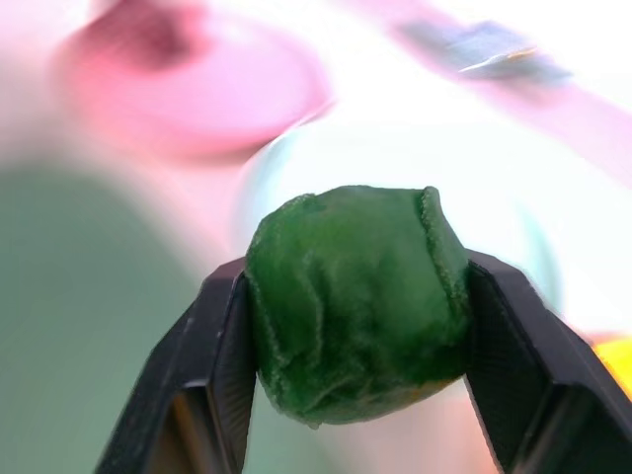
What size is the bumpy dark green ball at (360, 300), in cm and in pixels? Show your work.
Actual size ≈ 4.9 cm
Edge pixels: (346, 186), (376, 416)
Apparent size = √((376 − 346)² + (416 − 186)²) = 232 px
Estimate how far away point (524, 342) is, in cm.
6.2
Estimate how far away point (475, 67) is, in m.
0.409
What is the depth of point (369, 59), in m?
0.386
